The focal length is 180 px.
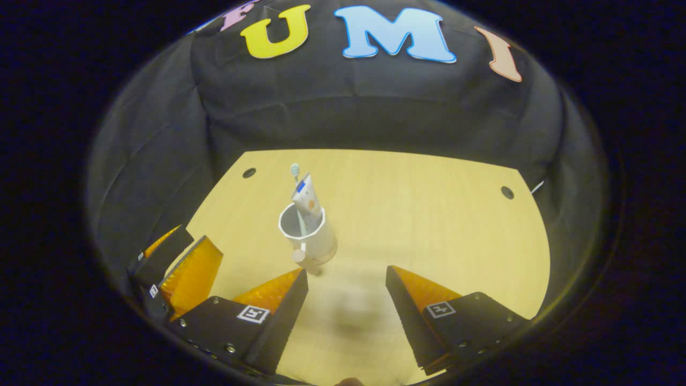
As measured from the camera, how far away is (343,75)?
409 mm

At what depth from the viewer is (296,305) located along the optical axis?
105mm

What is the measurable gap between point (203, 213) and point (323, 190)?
0.433 m

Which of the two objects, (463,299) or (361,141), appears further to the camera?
(361,141)

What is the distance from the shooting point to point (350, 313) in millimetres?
237

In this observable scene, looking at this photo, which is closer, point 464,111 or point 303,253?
point 303,253

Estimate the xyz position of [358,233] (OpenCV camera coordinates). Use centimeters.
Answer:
(3.1, 8.6, 35.3)

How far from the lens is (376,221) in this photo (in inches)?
14.51

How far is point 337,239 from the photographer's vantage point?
0.347 meters

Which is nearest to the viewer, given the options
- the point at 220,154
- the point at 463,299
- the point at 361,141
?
the point at 463,299

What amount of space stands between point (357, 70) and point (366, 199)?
45.0cm

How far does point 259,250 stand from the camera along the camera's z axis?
0.339 m

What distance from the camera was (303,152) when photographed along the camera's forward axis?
0.594 m

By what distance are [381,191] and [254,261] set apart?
36.4 cm

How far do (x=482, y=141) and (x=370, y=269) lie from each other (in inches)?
24.80

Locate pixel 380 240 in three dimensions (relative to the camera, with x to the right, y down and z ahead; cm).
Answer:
(7.5, 10.1, 33.5)

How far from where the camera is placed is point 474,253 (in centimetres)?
27.2

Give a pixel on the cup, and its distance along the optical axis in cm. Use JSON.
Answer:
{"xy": [310, 236], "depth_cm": 24.3}
